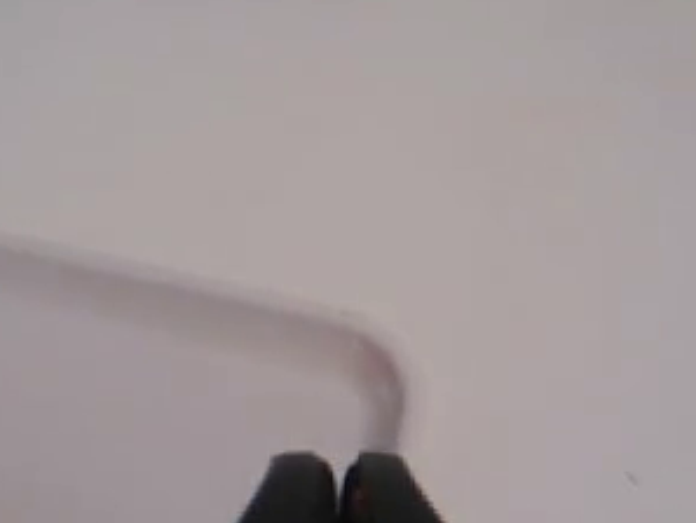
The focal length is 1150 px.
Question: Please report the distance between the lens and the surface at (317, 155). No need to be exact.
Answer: Roughly 43 cm.

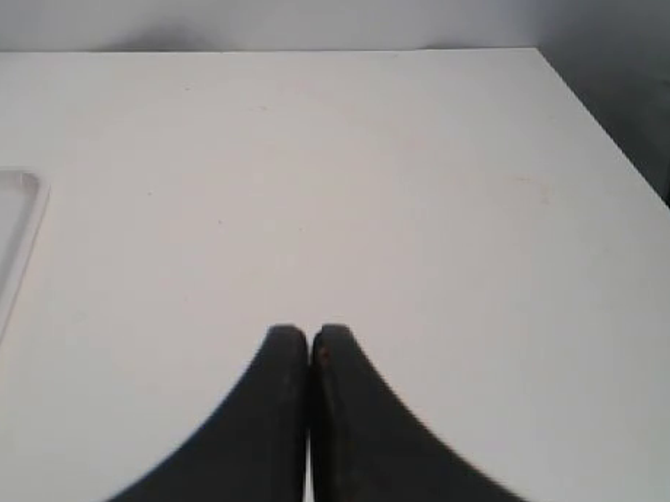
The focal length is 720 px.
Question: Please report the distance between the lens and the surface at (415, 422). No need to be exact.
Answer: Roughly 9 cm.

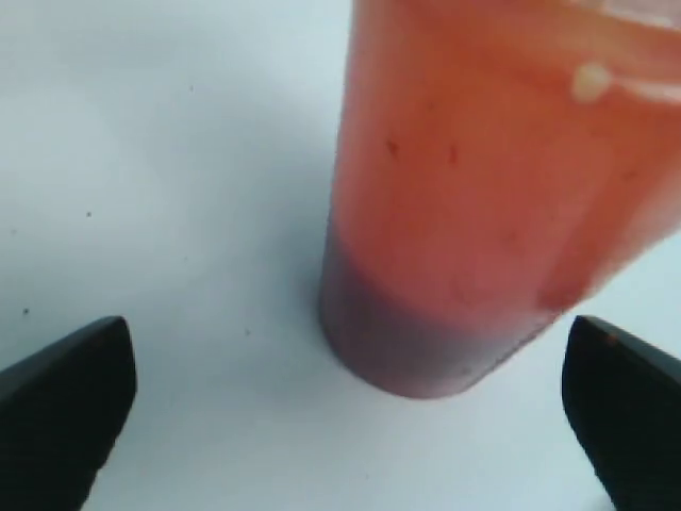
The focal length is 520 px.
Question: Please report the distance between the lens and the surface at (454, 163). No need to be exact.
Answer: Roughly 9 cm.

